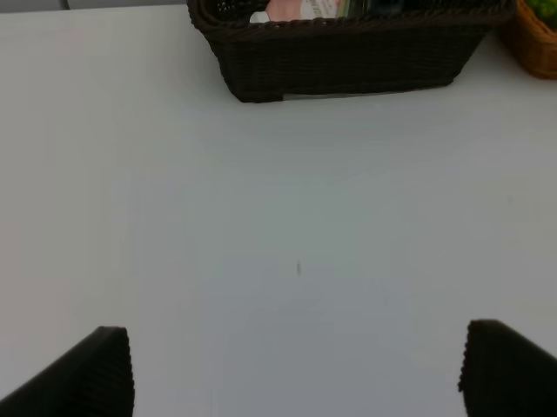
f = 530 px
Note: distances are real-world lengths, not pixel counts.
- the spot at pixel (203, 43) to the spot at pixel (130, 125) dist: 15.0 cm
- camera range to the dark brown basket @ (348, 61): 50.2 cm
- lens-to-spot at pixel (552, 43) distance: 51.3 cm
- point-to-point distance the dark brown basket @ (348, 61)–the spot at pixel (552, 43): 19.8 cm
